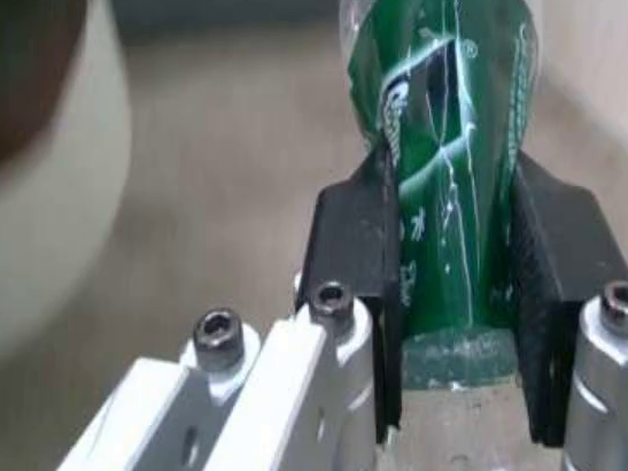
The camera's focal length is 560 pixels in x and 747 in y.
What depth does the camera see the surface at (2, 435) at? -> 40.6 centimetres or so.
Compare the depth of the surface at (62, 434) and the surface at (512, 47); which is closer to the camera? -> The surface at (512, 47) is the nearer one.
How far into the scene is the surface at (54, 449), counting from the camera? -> I'd say 40.3 centimetres.
